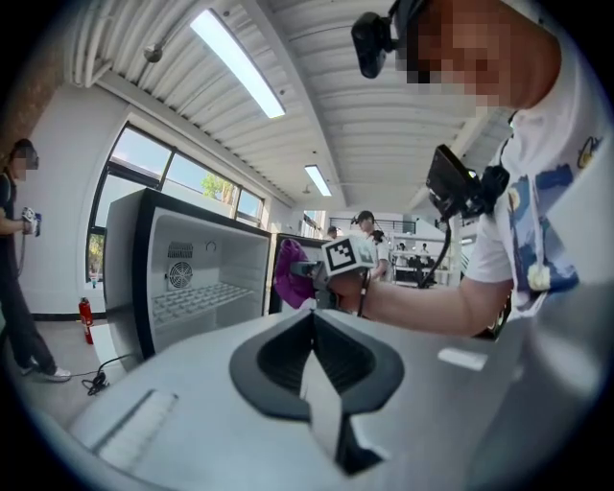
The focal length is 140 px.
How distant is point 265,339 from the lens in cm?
6.4

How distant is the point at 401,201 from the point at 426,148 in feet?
7.004

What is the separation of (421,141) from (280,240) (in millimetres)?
2329

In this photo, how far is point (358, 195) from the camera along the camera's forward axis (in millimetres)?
3551

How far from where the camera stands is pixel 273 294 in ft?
1.450

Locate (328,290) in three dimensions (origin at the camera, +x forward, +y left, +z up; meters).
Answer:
(0.266, -0.036, -0.093)

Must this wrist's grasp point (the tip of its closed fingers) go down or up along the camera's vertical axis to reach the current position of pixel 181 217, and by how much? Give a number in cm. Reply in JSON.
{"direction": "up", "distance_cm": 9.0}

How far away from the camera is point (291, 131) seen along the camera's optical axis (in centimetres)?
174.7

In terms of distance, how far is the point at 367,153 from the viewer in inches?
78.35

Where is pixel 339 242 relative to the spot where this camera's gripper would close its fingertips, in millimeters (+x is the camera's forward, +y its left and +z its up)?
(156, -47, 52)

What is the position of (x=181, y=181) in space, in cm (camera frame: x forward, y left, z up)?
(184.4, 212.5, 99.7)

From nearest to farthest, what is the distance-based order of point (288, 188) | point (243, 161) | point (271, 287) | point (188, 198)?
point (271, 287)
point (188, 198)
point (243, 161)
point (288, 188)

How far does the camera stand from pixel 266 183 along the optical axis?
3354mm

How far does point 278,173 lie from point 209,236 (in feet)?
9.695

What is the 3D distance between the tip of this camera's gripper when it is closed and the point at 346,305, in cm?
16.7

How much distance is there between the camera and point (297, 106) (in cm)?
130.8

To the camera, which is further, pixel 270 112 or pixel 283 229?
pixel 283 229

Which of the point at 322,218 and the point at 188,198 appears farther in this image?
the point at 322,218

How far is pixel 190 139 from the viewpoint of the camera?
61.42 inches

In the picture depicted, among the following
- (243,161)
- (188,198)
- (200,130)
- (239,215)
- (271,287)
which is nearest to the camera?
(271,287)

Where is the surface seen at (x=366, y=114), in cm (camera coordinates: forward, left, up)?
(128.3, -65.0, 146.4)

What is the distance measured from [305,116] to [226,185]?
86.60 inches

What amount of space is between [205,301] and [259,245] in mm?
236

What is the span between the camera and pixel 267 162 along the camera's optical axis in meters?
2.587

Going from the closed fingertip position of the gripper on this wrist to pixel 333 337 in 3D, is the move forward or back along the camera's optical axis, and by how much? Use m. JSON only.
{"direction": "back", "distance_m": 0.030}

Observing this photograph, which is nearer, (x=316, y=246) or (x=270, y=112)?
(x=316, y=246)

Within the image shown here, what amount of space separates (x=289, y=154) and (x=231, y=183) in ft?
4.880
